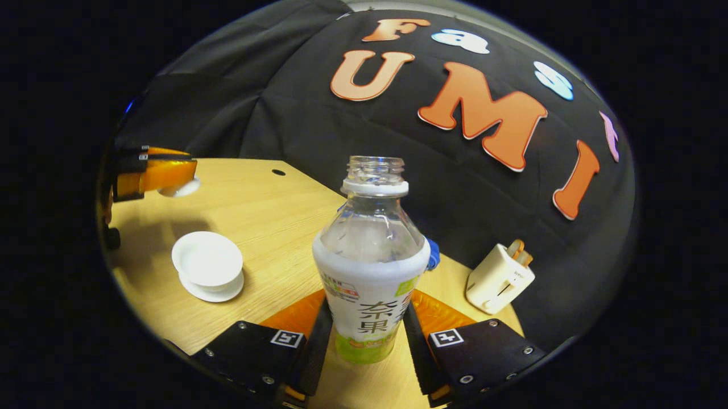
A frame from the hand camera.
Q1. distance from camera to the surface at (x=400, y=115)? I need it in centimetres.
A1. Estimated at 46.4 cm.

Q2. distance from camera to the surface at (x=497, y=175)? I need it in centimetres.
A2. Estimated at 39.0 cm.

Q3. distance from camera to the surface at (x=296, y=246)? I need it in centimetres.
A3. Estimated at 30.4 cm.

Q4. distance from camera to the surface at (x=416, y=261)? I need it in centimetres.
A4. Estimated at 6.6 cm.

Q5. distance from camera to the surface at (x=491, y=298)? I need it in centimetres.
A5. Estimated at 28.7 cm.

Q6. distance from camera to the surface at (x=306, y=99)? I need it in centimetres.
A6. Estimated at 54.9 cm.

